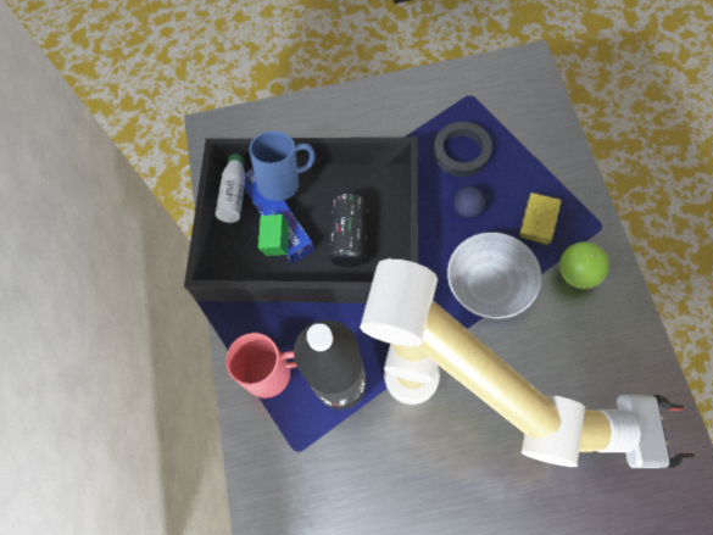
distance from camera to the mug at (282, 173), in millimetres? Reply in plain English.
It's roughly 1039 mm from the lens.
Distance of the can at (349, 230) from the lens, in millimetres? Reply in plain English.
The camera is 1047 mm from the can at (349, 230).
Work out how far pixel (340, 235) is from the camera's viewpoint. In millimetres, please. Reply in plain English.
About 1046 mm from the camera.
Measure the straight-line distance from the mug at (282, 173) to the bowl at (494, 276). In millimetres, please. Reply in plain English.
Straight line: 417 mm.
